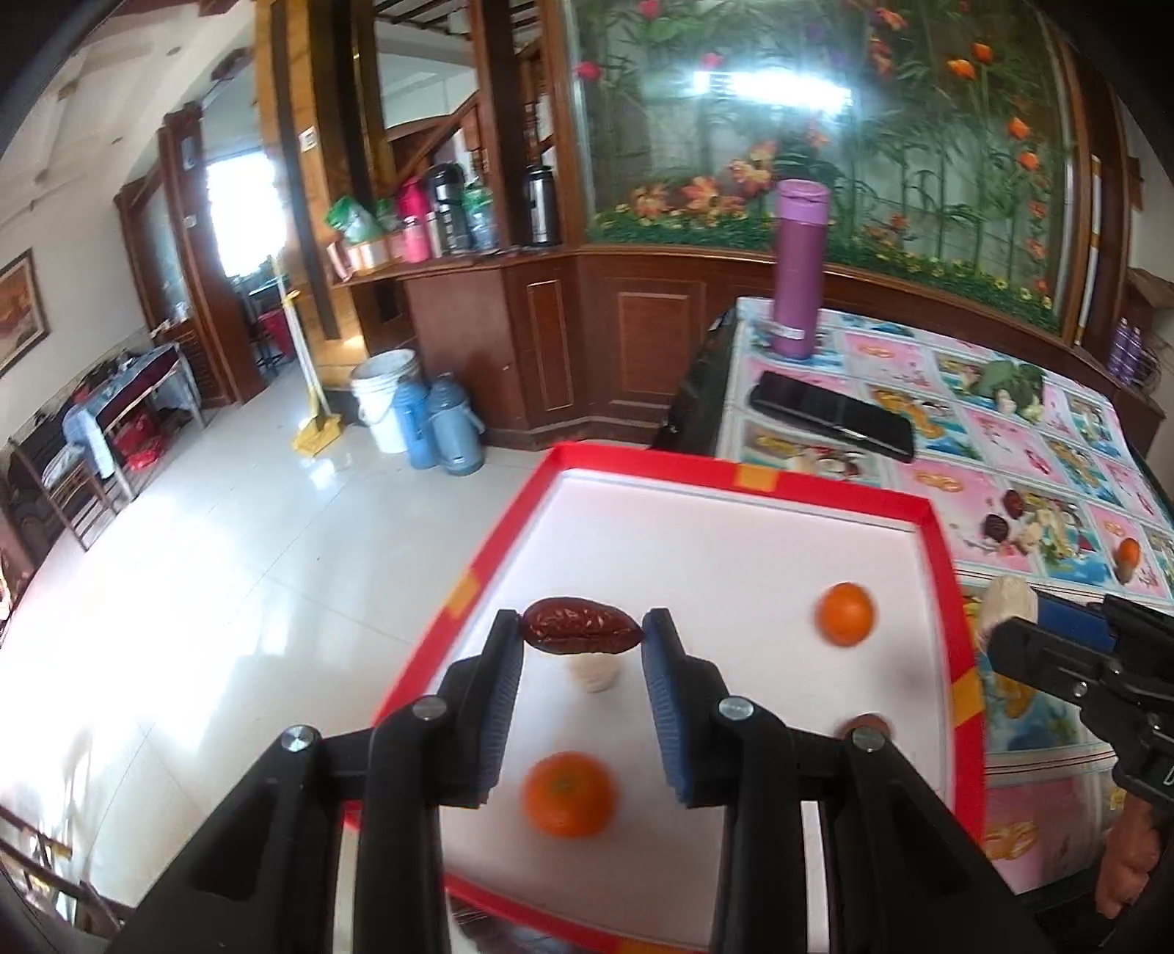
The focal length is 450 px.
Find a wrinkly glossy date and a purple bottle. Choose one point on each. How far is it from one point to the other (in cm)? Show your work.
Wrinkly glossy date: at (560, 624), depth ≈ 11.7 cm
Purple bottle: at (805, 203), depth ≈ 36.3 cm
Offset in the image plane ≈ 43.8 cm
Depth offset = 36.3 − 11.7 = 24.6 cm
Total distance = √(offset in the image plane² + depth offset²) = √(43.8² + 24.6²) = 50.2 cm
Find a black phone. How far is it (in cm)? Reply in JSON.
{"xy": [805, 405], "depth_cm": 37.4}
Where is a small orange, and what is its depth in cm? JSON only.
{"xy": [569, 793], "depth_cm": 13.3}
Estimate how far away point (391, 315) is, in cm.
181.1
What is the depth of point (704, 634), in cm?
21.1
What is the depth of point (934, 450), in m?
0.332
